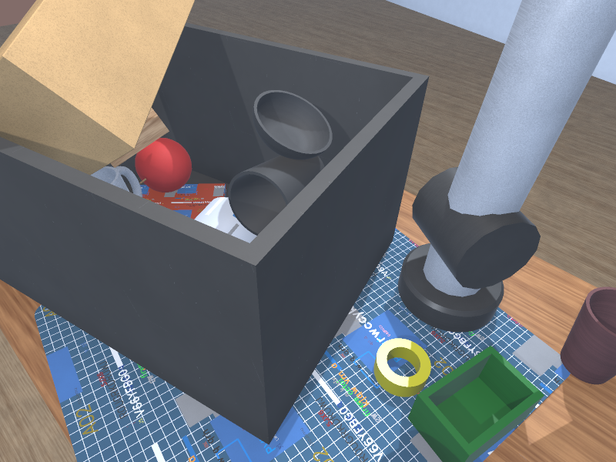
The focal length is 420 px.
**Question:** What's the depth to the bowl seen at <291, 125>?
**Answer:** approximately 44.4 cm

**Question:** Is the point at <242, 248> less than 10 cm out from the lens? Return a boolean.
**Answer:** false

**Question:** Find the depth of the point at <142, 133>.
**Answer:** approximately 48.3 cm

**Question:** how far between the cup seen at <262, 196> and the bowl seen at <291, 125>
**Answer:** approximately 8.1 cm

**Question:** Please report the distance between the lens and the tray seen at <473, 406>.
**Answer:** approximately 38.7 cm

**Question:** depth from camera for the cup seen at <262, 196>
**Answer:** approximately 44.3 cm

